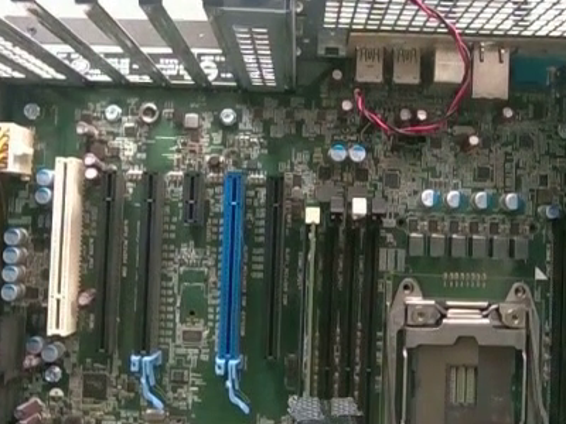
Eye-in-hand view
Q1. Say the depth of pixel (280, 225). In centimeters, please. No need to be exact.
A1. 28 cm

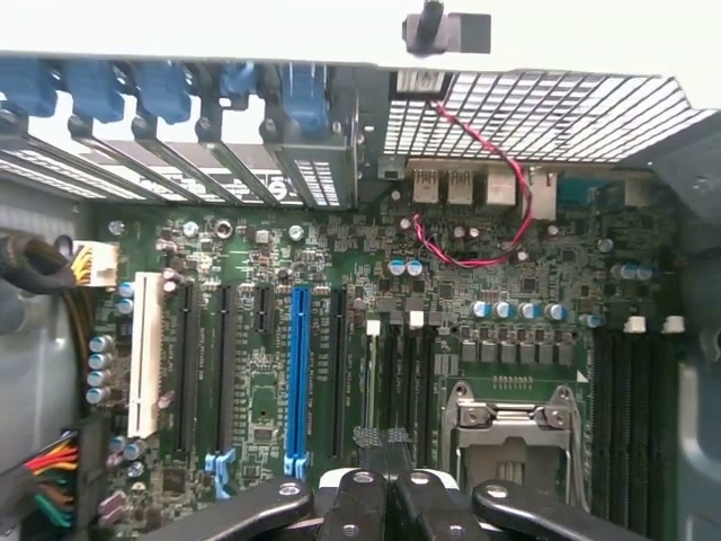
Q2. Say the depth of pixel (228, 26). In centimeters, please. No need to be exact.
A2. 10 cm

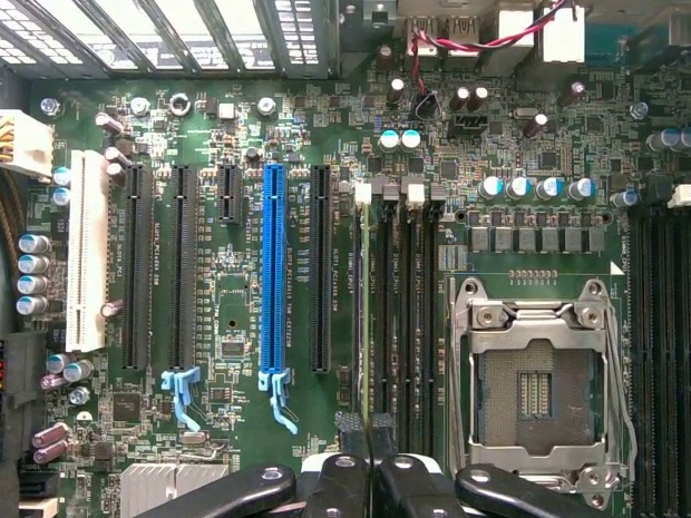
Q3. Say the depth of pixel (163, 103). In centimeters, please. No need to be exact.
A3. 20 cm

